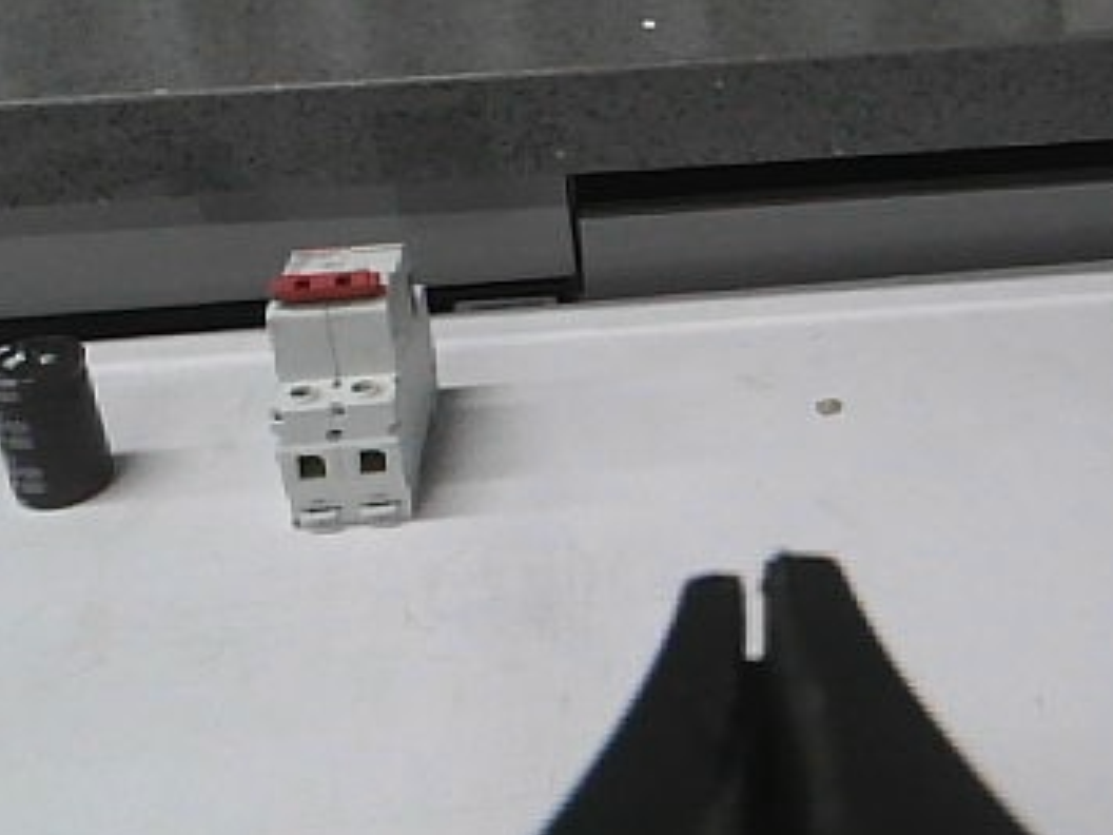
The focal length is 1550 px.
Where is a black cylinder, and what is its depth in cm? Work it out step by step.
Location: (45, 428)
Edge pixels: (23, 340), (70, 507)
Size in the image = sqrt((70 - 23)**2 + (507 - 340)**2) = 173 px
Actual size ~ 5.4 cm
Distance from the camera = focal length * actual size / size in the image = 1550 * 5.4 / 173 = 48.4 cm
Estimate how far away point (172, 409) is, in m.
0.53
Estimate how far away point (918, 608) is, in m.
0.42
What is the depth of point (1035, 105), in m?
0.56
